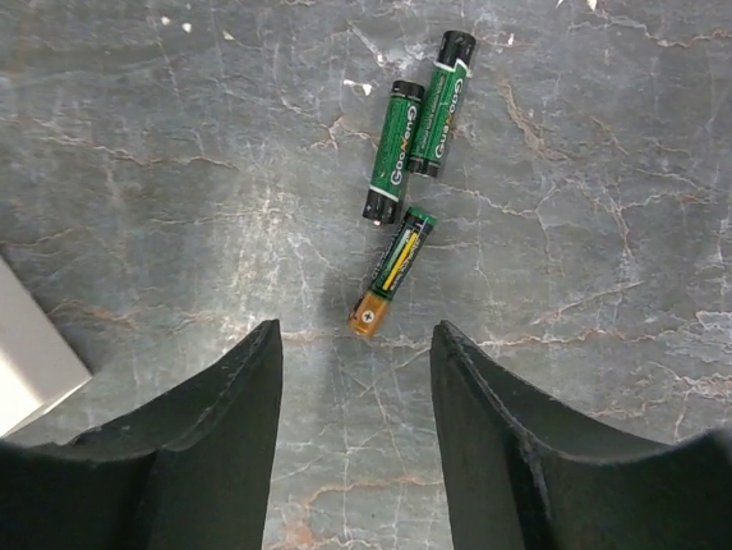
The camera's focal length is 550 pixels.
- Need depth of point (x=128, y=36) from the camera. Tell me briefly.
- Depth: 175 mm.
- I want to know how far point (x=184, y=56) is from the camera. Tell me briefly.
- 175 mm from the camera.
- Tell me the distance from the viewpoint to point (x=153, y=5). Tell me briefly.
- Estimated at 174 mm.
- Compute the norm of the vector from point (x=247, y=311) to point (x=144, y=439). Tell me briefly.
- Best guess: 112 mm.
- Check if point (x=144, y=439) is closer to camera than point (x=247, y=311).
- Yes.
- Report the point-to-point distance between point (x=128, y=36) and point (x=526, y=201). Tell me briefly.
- Close to 138 mm.
